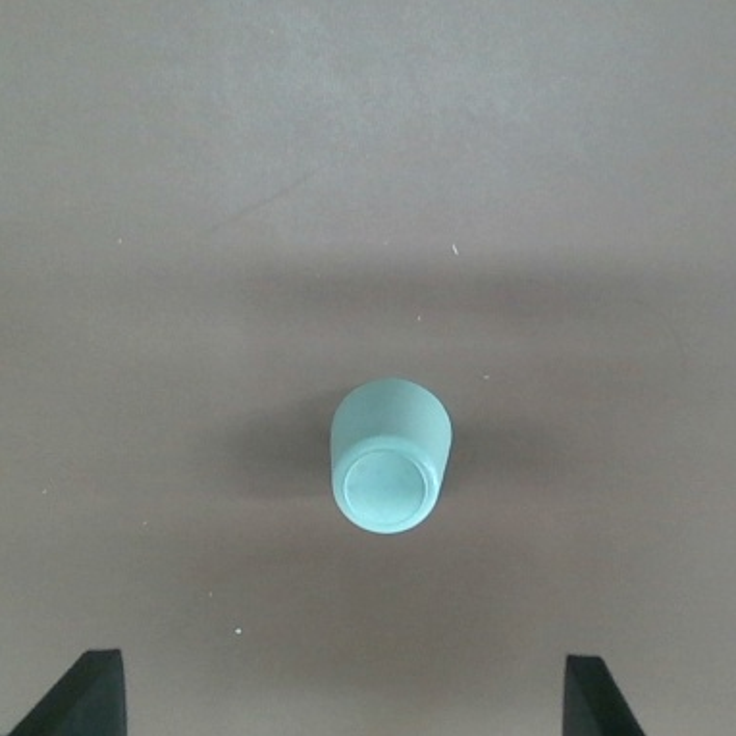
(1) Euclidean distance, fingertips → the pale mint green cup?
Solution: About 9.6 inches from the pale mint green cup.
